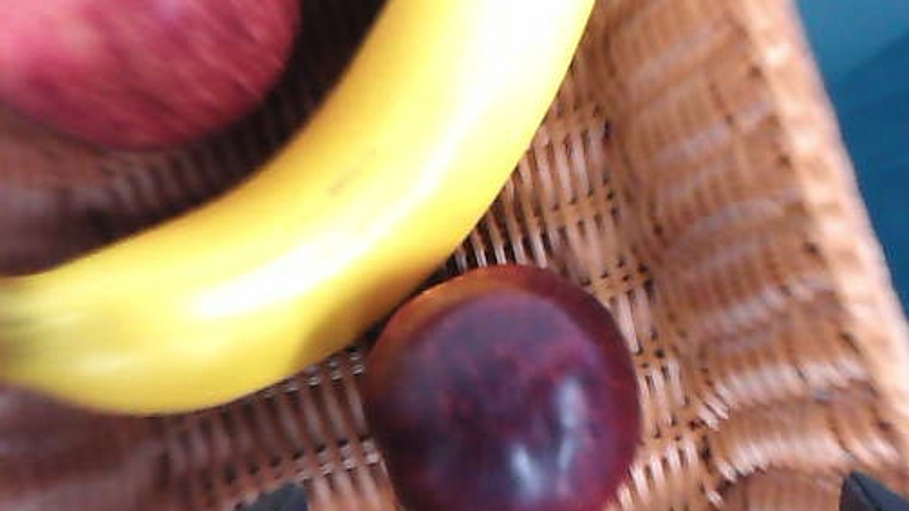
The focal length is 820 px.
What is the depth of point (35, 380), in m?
0.152
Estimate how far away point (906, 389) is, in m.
0.177
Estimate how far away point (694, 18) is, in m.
0.197
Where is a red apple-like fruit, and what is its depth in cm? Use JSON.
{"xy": [140, 6], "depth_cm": 14.9}
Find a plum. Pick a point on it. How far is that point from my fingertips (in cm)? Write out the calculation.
Where the fingertips would meet: pixel (584, 501), depth ≈ 12.3 cm
Plum: pixel (505, 405), depth ≈ 15.3 cm
Forward = object depth − fingertip depth = 15.3 − 12.3 = 3.0 cm
Right of the fingertips ≈ -1.5 cm
Down from the fingertips ≈ -1.1 cm
Total distance = √(forward² + right² + down²) = √(3.0² + (-1.5)² + (-1.1)²) = 3.5 cm
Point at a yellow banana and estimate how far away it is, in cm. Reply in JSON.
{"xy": [331, 215], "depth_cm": 16.8}
